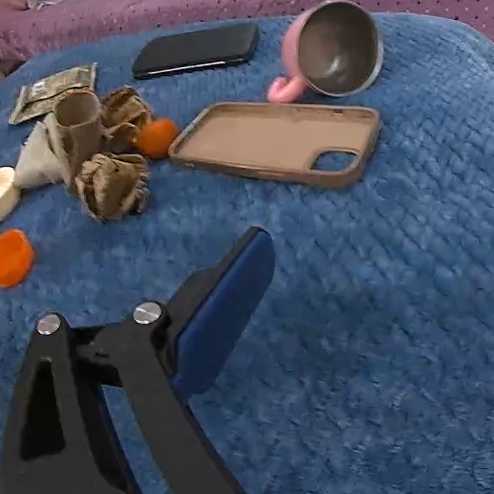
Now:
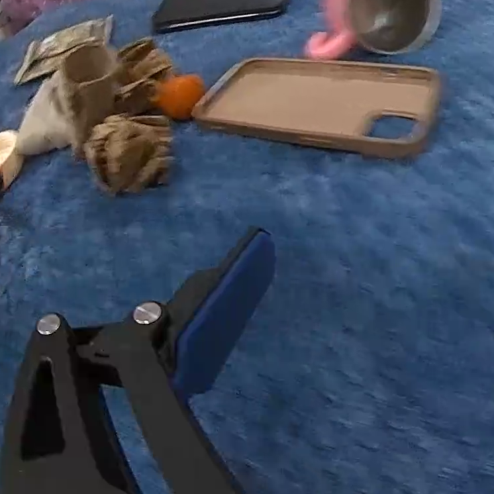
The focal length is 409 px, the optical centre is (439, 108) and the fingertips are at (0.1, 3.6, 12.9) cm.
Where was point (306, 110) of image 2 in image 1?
[262, 148]
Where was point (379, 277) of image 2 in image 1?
[313, 288]
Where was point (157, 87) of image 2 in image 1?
[137, 129]
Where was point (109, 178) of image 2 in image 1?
[96, 207]
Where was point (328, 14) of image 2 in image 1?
[286, 61]
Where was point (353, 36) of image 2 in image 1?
[304, 82]
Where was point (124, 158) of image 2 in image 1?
[109, 189]
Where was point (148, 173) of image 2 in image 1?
[129, 202]
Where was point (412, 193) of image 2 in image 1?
[347, 217]
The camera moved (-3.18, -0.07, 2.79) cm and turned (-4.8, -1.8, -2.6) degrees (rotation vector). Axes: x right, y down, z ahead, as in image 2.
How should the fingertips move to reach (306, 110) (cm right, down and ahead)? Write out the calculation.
Same point in image 1: (262, 148)
Lens distortion: too large to triangulate
Depth by eye ≈ 23.3 cm
Right of the camera ≈ -7.9 cm
Down from the camera ≈ 0.2 cm
From the fingertips = (right, down, depth) − fingertips = (-7.9, 0.2, 23.3) − (0.1, 3.6, 12.9) = (-8.0, -3.4, 10.4) cm
Would closing now pinch that exact spot? no
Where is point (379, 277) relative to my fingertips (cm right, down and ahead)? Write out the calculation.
Same point in image 1: (313, 288)
Lens distortion: too large to triangulate
Depth by eye ≈ 14.3 cm
Right of the camera ≈ -2.2 cm
Down from the camera ≈ 6.4 cm
From the fingertips = (right, down, depth) − fingertips = (-2.2, 6.4, 14.3) − (0.1, 3.6, 12.9) = (-2.3, 2.8, 1.4) cm
Would closing now pinch that exact spot? no
